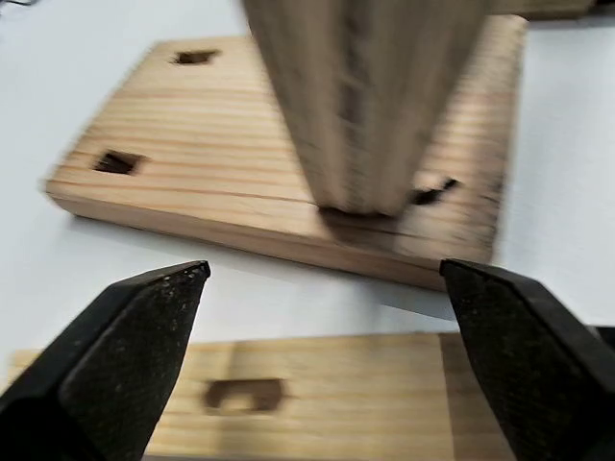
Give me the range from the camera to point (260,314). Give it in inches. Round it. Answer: The depth is 5 in.
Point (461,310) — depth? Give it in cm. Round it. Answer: Roughly 8 cm.
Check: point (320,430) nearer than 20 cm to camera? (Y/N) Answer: Y
